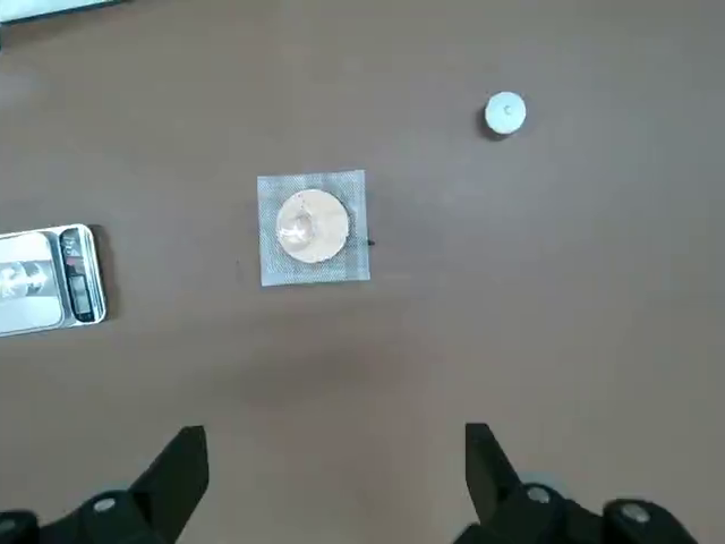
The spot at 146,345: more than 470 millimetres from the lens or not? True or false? True
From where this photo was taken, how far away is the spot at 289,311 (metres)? Roughly 0.644 metres
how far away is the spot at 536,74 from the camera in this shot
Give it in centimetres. Roughly 58.9 centimetres
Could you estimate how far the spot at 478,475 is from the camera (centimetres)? Roughly 12.6 centimetres
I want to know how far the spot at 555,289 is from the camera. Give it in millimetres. Roughly 612 millimetres
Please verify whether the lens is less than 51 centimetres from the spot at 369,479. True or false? False
